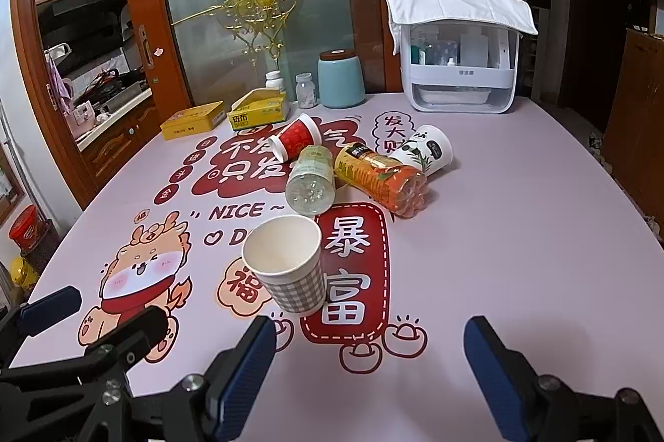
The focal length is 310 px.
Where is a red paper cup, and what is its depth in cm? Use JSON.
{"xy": [300, 133], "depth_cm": 49.9}
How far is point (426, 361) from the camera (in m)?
0.262
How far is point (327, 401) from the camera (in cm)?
24.0
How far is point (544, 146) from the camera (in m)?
0.528
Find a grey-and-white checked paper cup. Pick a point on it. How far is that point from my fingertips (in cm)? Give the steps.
Where the fingertips would meet: at (372, 322), depth: about 12.9 cm
Grey-and-white checked paper cup: at (283, 248), depth: about 29.1 cm
Forward = object depth - fingertip depth = 29.1 - 12.9 = 16.2 cm
Right of the fingertips: about -8.5 cm
Down from the fingertips: about -2.6 cm
Total distance = sqrt(forward^2 + right^2 + down^2) = sqrt(16.2^2 + (-8.5)^2 + (-2.6)^2) = 18.5 cm
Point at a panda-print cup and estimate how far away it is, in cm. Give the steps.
Position in the image: (428, 151)
Edge pixels: (410, 137), (438, 169)
Apparent size = sqrt((438 - 410)^2 + (169 - 137)^2) = 43 px
True size: about 6.2 cm
Depth = focal length * true size / apparent size = 310 * 6.2 / 43 = 44.7 cm
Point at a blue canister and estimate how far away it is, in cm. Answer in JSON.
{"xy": [342, 89], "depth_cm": 66.1}
